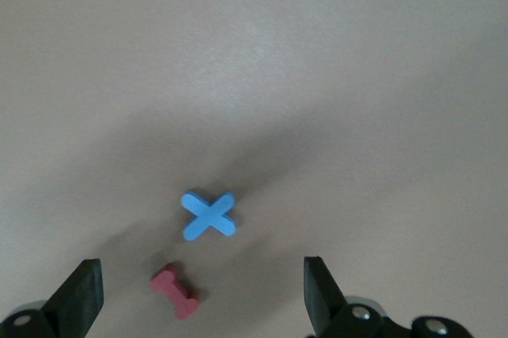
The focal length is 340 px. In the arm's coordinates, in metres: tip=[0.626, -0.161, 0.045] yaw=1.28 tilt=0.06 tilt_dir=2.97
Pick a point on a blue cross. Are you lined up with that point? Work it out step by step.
Blue cross: pixel (210, 216)
Spot straight below the gripper: (208, 229)
Offset right in the picture ≈ 0.002 m
Offset up in the picture ≈ 0.011 m
Picture right, in the arm's axes = (cos(yaw), sin(yaw)) = (cos(1.28), sin(1.28)) = (0.287, 0.958)
Picture up, in the arm's axes = (-sin(yaw), cos(yaw)) = (-0.958, 0.287)
Move = offset right · picture right + offset up · picture up = 0.002 · (0.287, 0.958) + 0.011 · (-0.958, 0.287) = (-0.010, 0.005) m
New position = tip + move = (0.626, -0.161) + (-0.010, 0.005) = (0.616, -0.156) m
Length of the move = √((-0.010)² + 0.005²) = 0.011 m
Lined up (within 0.02 m)? 0.011 < 0.02, so yes
